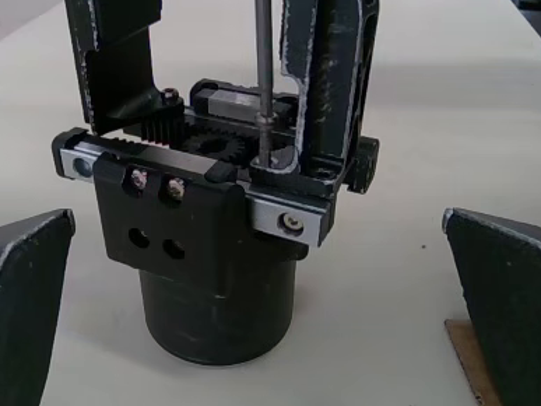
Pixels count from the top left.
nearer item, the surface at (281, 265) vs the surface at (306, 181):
the surface at (306, 181)
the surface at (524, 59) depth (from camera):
37.1 cm
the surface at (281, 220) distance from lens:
12.3 cm
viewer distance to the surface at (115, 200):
12.5 cm
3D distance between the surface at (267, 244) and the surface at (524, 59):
30.7 cm
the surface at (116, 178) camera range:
12.2 cm
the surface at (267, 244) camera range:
13.4 cm
